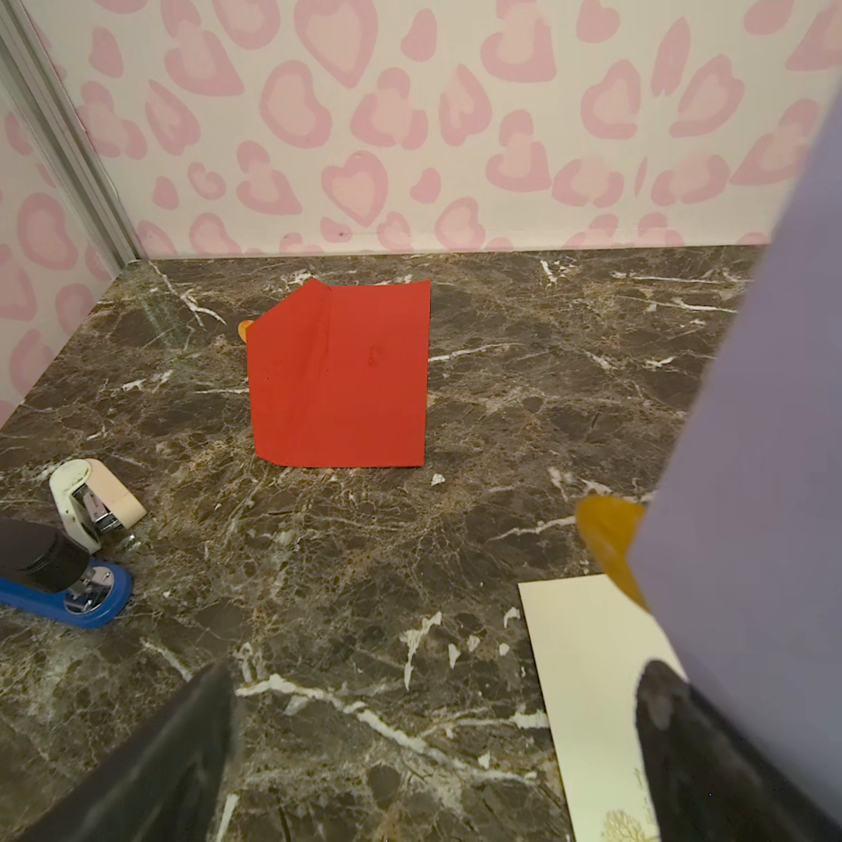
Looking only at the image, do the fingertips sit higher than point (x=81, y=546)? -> no
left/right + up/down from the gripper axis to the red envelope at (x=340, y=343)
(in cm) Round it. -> left by 8 cm, down by 5 cm
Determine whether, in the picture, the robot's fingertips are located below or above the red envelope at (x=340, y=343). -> below
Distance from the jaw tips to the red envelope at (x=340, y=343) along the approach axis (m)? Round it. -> approx. 0.35 m
